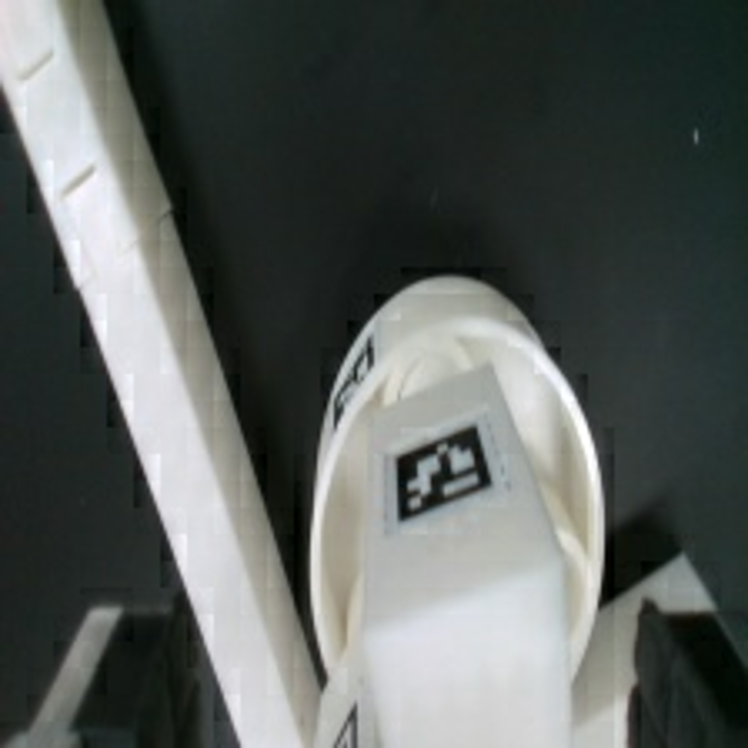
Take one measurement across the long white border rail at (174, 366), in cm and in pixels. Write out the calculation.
Real span ≈ 3.3 cm
Endpoints: (116, 386), (214, 354)
Apparent span = √((214 - 116)² + (386 - 354)²) = 103 px
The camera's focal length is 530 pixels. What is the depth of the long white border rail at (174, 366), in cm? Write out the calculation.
Depth = focal length · real span / apparent span = 530 · 3.3 / 103 = 17.0 cm
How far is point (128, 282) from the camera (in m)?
0.16
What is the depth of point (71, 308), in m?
0.19
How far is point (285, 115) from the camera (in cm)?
18.2
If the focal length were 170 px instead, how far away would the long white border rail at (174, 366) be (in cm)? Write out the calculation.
Depth = focal length · real span / apparent span = 170 · 3.3 / 103 = 5.4 cm
